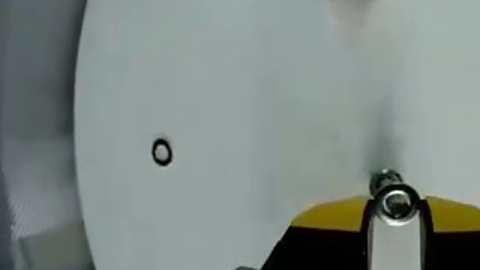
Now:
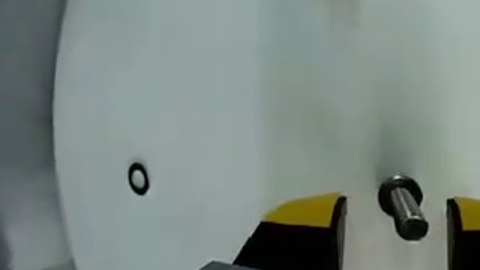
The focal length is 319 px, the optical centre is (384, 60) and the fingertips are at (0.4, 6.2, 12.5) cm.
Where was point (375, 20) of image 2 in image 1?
[377, 39]
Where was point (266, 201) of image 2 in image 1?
[281, 194]
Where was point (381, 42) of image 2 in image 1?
[380, 60]
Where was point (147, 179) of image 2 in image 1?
[170, 153]
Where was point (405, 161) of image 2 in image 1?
[394, 163]
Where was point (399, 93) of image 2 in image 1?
[392, 106]
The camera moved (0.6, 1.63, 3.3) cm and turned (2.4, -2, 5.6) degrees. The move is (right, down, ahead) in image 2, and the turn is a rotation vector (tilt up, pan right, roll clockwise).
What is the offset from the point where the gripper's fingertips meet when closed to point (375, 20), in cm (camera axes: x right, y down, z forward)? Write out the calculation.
Match in image 1: (377, 39)
Lens distortion: small
Without the rotation = (377, 39) rotated by (-2.4, 2, -5.6) degrees = (387, 53)
Shift in y = 53 - 20 = 33 px
Pixels from centre = 53 - 60 = -7 px
Depth = (focal length * move down - pixels from centre * move ahead) / shift = (319 * 1.63 - (-7) * 3.3) / 33 = (519.97 - (-23.1)) / 33 = 543.07 / 33 = 16.5 cm
Right of the camera = (x - centre x) * depth / focal length = (375 - 384) * 16.5 / 319 = -0.5 cm
Down from the camera = (y - centre y) * depth / focal length = (20 - 60) * 16.5 / 319 = -2.1 cm
Offset = (right, down, depth) - fingertips = (-0.5, -2.1, 16.5) - (0.4, 6.2, 12.5) = (-0.9, -8.3, 4.0) cm
Between the fingers? no
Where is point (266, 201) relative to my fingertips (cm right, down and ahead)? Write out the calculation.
Match in image 1: (281, 194)
Lens distortion: too large to triangulate
Depth by eye: about 13.3 cm
Right of the camera: about -5.6 cm
Down from the camera: about 6.7 cm
Offset = (right, down, depth) - fingertips = (-5.6, 6.7, 13.3) - (0.4, 6.2, 12.5) = (-6.0, 0.5, 0.8) cm
Between the fingers? no
